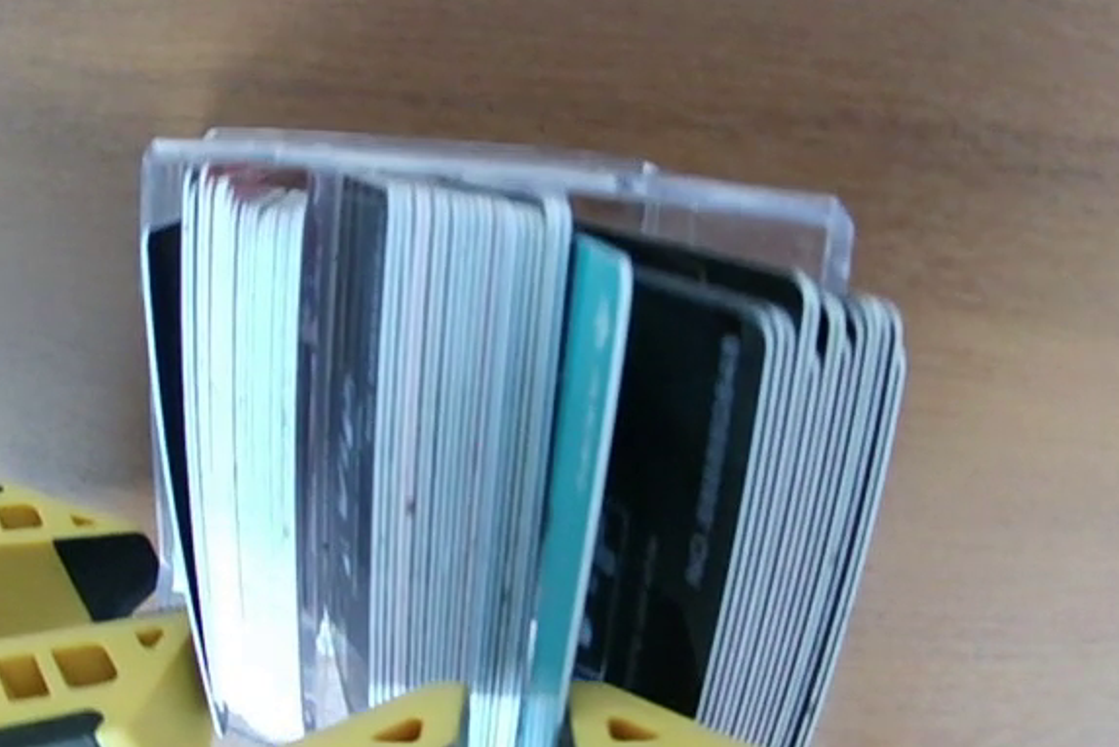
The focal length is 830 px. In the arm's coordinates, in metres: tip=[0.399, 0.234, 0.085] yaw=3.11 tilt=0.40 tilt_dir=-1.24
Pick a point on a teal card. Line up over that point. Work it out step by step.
Teal card: pixel (583, 416)
Going straight down, the gripper lands at: (567, 664)
Offset right in the picture ≈ 0.002 m
Offset up in the picture ≈ 0.034 m
Picture right, in the arm's axes = (cos(yaw), sin(yaw)) = (cos(3.11), sin(3.11)) = (-1.000, 0.032)
Picture up, in the arm's axes = (-sin(yaw), cos(yaw)) = (-0.032, -1.000)
Move = offset right × picture right + offset up × picture up = 0.002 × (-1.000, 0.032) + 0.034 × (-0.032, -1.000) = (-0.003, -0.034) m
Goal = tip + move = (0.399, 0.234) + (-0.003, -0.034) = (0.396, 0.200) m
Distance to move = √((-0.003)² + (-0.034)²) = 0.034 m
Lined up already (within 0.02 m)? 0.034 ≥ 0.02, so no
